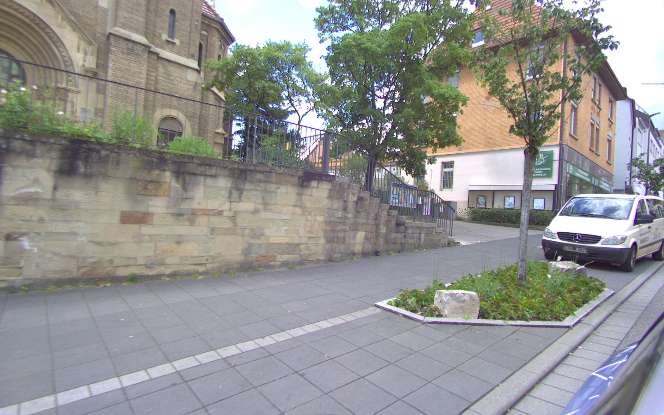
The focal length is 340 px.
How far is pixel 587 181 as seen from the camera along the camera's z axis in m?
23.8

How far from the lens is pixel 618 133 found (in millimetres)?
27773

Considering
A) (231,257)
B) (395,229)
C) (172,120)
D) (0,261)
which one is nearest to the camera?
(0,261)

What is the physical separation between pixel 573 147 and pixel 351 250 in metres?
18.2

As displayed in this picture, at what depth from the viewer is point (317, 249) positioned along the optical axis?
7.52m

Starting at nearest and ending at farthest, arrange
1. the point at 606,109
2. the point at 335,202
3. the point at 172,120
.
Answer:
the point at 335,202 < the point at 172,120 < the point at 606,109

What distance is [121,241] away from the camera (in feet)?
18.0

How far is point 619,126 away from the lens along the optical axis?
30.6m

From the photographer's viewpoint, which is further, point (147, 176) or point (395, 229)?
point (395, 229)

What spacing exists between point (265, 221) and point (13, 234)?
3.72 metres

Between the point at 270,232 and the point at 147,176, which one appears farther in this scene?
the point at 270,232

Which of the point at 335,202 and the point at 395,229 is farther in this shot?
the point at 395,229

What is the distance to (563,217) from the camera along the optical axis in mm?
9311

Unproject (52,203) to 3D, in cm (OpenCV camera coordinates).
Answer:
(-398, 0, 497)

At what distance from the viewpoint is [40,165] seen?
4.90 m

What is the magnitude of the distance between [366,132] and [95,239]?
12.1m

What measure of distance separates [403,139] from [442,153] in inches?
409

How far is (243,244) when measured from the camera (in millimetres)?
6529

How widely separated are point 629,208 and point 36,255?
43.9ft

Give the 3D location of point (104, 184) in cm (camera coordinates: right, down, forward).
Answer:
(-345, -28, 533)

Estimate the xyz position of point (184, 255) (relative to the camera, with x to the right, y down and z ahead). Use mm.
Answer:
(-2483, 865, 5959)

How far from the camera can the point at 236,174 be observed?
21.0ft

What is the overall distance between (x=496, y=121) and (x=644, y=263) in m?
14.7
